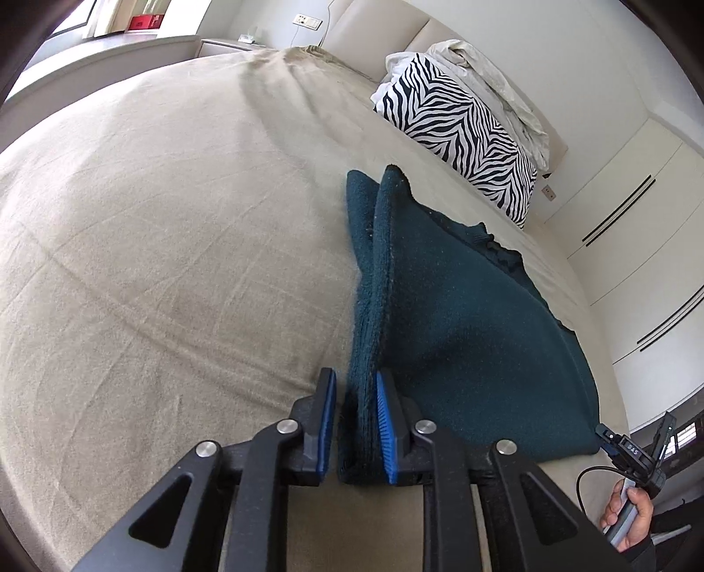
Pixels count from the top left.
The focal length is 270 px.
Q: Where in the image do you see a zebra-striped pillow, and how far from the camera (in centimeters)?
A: (462,132), 61.5 cm
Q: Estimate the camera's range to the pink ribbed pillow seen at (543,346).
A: The camera can't see the pink ribbed pillow from here.
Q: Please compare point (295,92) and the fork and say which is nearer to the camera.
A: This image doesn't seem to have a fork in it.
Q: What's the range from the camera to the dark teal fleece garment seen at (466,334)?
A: 18.7 cm
